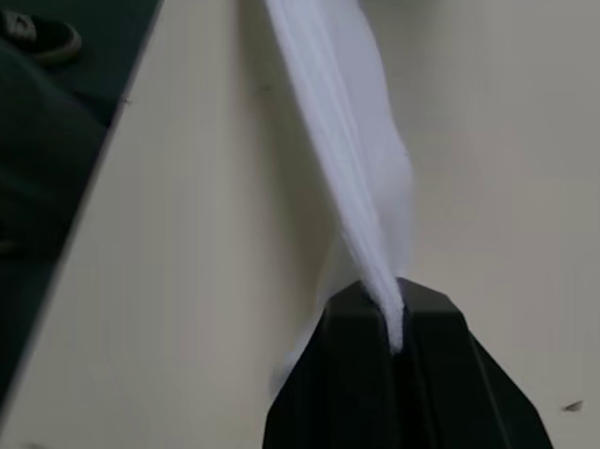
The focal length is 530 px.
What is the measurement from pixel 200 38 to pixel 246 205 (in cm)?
6.8

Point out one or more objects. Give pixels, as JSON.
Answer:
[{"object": "sock", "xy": [338, 95]}]

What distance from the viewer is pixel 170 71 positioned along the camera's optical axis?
18.9 cm

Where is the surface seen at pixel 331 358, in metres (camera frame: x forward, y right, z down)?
(0.067, 0.004, 0.017)

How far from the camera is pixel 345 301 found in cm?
7.8

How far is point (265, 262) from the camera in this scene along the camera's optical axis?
16.5 centimetres

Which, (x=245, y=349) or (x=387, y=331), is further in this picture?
(x=245, y=349)

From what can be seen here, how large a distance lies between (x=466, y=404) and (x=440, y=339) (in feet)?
0.033

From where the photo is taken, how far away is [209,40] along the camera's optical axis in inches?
7.76

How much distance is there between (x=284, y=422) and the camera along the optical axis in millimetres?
64

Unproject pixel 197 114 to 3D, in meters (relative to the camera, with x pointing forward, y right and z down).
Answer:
(0.184, -0.034, -0.037)

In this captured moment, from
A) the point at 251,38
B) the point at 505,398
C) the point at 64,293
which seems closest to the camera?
the point at 505,398

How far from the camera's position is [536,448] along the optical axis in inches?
2.34

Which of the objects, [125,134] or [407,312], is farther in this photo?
[125,134]

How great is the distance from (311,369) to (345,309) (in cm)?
1.0

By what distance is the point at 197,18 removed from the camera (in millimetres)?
200

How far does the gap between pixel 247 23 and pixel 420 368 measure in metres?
0.169

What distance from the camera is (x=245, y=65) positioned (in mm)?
195
